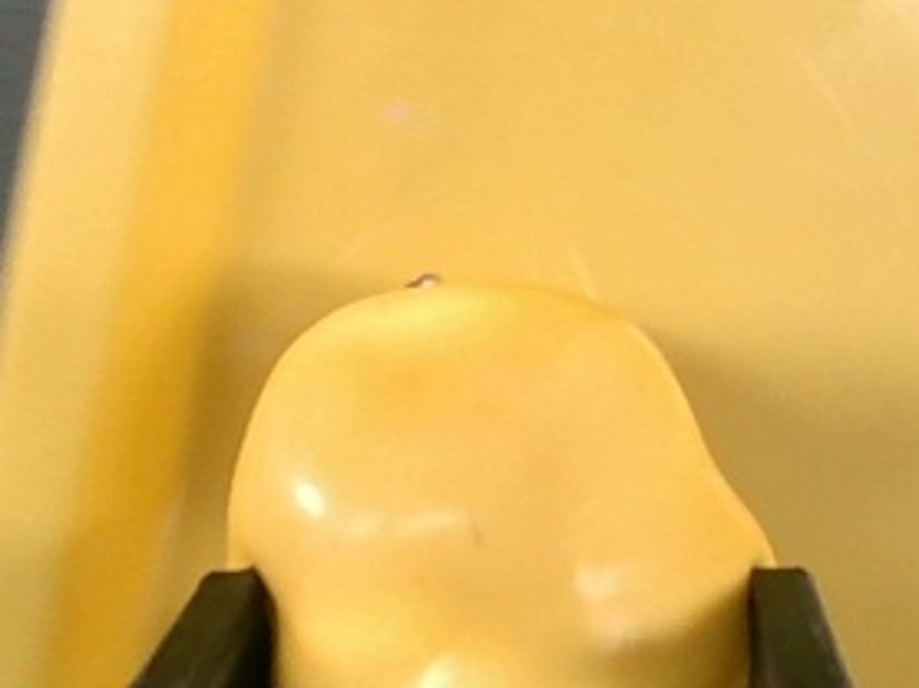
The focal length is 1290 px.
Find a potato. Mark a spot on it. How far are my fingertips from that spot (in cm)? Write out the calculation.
Where the fingertips would meet: at (511, 687), depth ≈ 16.4 cm
Potato: at (484, 587), depth ≈ 14.1 cm
Ahead = object depth − fingertip depth = 14.1 − 16.4 = -2.3 cm
Right of the fingertips ≈ -0.2 cm
Down from the fingertips ≈ -2.0 cm
Distance = √(ahead² + right² + down²) = √((-2.3)² + (-0.2)² + (-2.0)²) = 3.1 cm
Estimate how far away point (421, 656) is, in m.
0.14
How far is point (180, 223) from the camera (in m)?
0.20
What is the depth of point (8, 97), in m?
0.20
